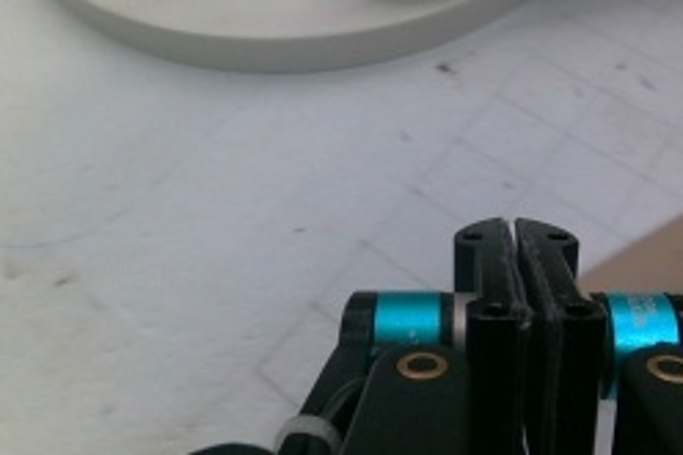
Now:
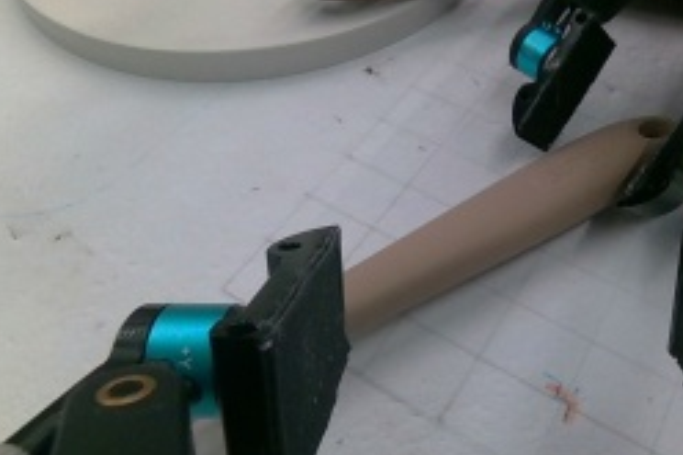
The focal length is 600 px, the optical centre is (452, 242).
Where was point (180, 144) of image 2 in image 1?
[209, 160]
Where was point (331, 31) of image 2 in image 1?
[400, 17]
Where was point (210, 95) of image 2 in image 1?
[247, 91]
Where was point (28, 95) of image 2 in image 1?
[30, 78]
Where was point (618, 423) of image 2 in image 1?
out of view
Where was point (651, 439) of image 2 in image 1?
out of view
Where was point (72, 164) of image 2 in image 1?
[80, 179]
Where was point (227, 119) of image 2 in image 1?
[267, 128]
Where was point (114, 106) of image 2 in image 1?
[131, 100]
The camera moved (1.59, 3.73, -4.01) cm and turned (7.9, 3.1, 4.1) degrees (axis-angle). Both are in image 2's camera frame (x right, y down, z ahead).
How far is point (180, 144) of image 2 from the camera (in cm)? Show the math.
Same point in image 1: (209, 160)
Lens distortion: small
Corrected for the turn = (209, 160) rotated by (-7.9, -3.1, -4.1) degrees = (170, 261)
Parallax in y = 261 - 144 = 117 px
Pixels from centre = 261 - 242 = 19 px
Depth = (focal length · move down - pixels from centre · move ahead) / parallax = (600 · 3.73 - 19 · (-4.01)) / 117 = (2238 - (-76.19)) / 117 = 2314.19 / 117 = 19.8 cm
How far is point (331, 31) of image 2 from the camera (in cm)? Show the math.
Same point in image 1: (400, 17)
Lens distortion: small
Corrected for the turn = (400, 17) rotated by (-7.9, -3.1, -4.1) degrees = (357, 111)
Parallax in y = 111 - 31 = 80 px
Pixels from centre = 111 - 242 = -131 px
Depth = (focal length · move down - pixels from centre · move ahead) / parallax = (600 · 3.73 - (-131) · (-4.01)) / 80 = (2238 - 525.31) / 80 = 1712.69 / 80 = 21.4 cm
